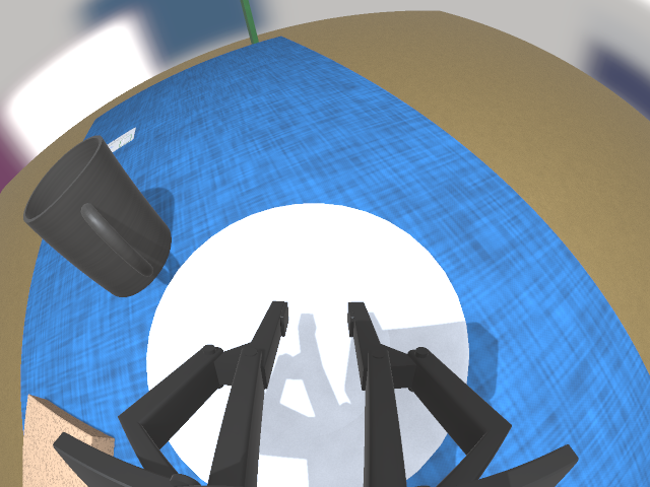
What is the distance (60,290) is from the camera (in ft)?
0.704

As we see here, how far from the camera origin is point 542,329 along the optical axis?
0.146m

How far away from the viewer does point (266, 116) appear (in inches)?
13.07

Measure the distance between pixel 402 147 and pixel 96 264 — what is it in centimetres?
29.0

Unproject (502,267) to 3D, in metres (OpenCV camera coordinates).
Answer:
(0.130, 0.018, 0.177)

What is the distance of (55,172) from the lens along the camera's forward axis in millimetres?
154

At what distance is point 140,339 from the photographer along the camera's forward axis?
177 mm

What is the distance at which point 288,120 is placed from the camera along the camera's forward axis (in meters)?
0.317

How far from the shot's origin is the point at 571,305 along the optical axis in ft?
0.490

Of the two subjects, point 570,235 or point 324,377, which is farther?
point 570,235

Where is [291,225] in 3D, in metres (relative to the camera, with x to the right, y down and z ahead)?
(-0.024, -0.013, 0.201)

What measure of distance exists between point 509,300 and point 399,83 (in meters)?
2.021

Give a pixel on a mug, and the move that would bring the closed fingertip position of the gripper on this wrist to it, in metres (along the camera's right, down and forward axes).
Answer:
(114, 205), offset (-0.144, -0.059, 0.024)

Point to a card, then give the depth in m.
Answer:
(122,140), 0.384 m

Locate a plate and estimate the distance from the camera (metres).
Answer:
(317,341), 0.163 metres

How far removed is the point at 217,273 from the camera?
0.190 meters

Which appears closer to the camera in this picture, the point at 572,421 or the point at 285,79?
the point at 572,421

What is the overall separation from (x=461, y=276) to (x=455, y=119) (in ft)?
5.286

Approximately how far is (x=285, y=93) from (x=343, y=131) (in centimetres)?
14.5

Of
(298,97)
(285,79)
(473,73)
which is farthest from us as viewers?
(473,73)
